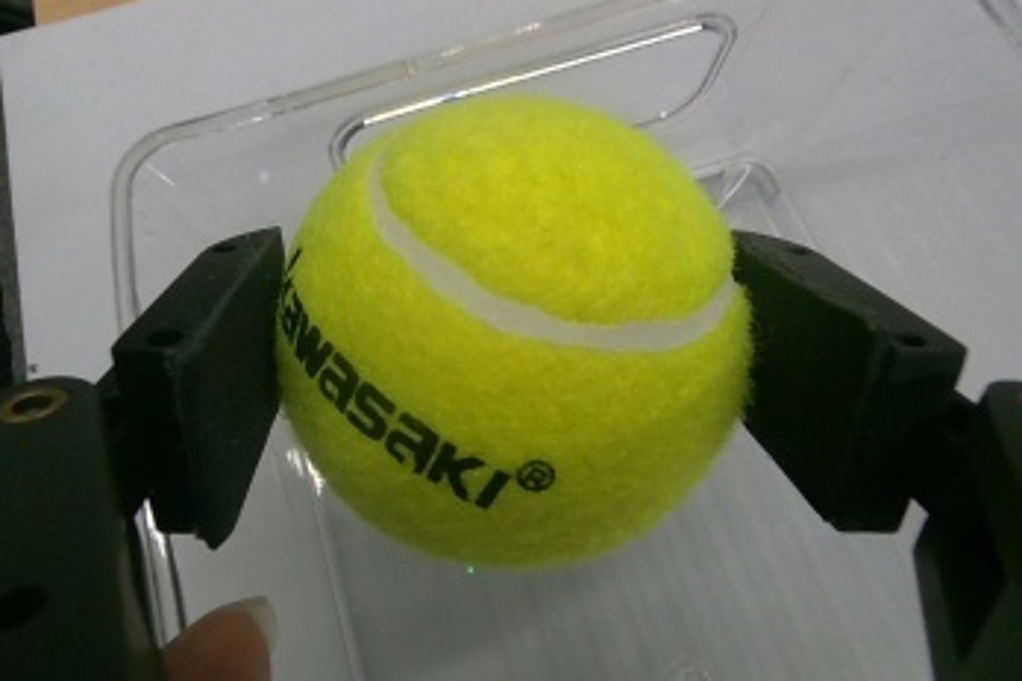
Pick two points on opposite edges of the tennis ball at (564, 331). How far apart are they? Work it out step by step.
Actual span ≈ 6.9 cm
Endpoints: (280, 331), (747, 331)
Apparent span = 747 − 280 = 467 px
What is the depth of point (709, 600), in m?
0.15
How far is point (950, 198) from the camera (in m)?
0.18
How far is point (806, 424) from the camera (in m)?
0.09
